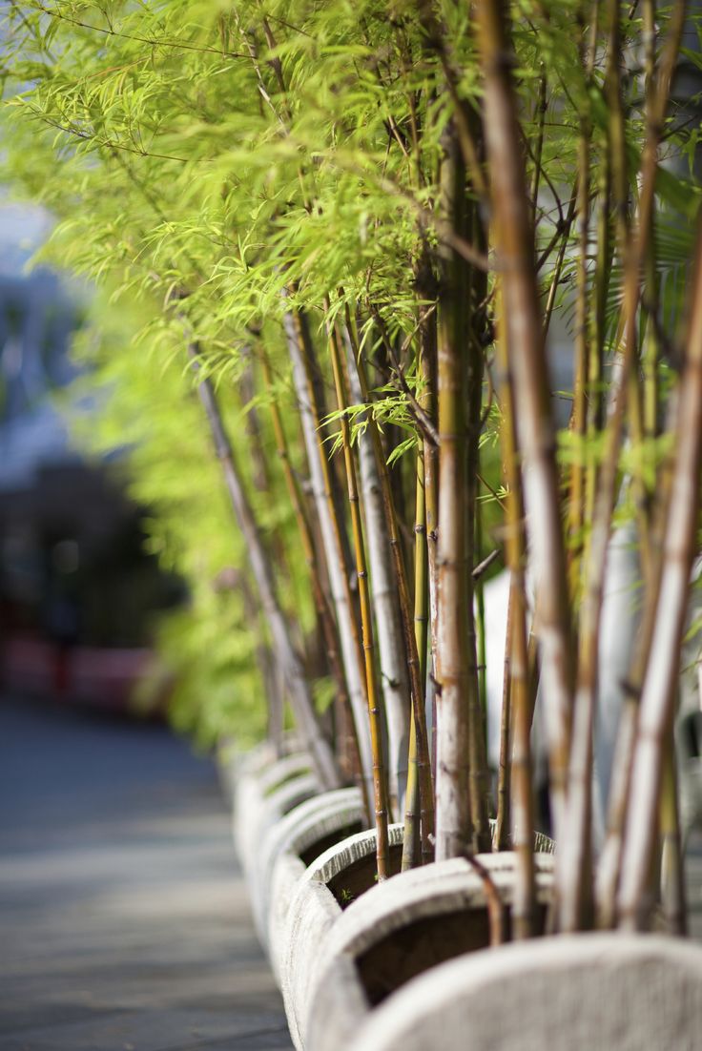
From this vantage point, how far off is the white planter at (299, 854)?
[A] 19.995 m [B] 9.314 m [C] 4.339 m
C
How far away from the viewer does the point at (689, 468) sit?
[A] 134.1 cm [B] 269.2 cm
B
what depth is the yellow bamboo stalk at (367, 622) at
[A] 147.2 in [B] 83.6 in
A
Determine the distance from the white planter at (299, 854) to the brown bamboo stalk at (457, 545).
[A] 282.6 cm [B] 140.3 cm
B
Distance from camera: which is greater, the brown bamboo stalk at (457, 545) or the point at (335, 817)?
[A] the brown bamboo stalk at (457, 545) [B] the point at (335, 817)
B
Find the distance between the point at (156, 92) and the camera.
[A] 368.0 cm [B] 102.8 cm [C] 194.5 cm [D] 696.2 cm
A
